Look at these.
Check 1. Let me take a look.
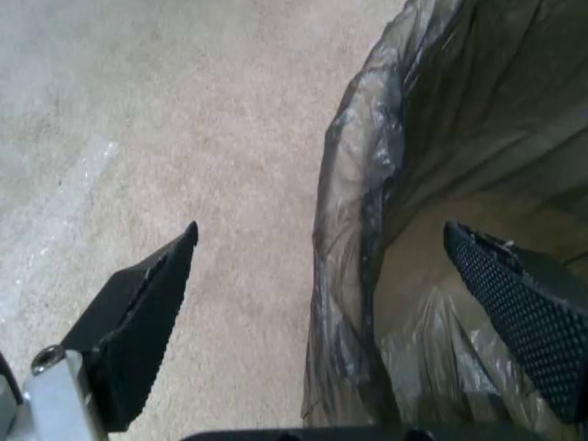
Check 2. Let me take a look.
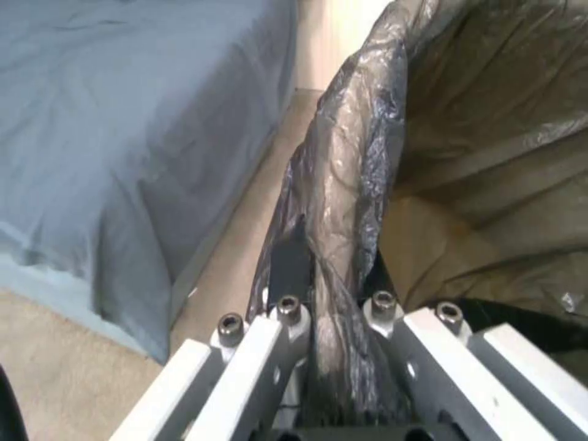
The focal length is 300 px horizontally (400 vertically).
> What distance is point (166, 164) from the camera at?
I'd estimate 17.4 inches.
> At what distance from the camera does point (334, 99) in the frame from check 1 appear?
19.0 inches from the camera.
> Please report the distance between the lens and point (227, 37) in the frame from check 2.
It's 23.0 inches away.
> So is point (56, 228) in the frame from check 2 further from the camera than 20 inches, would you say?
no
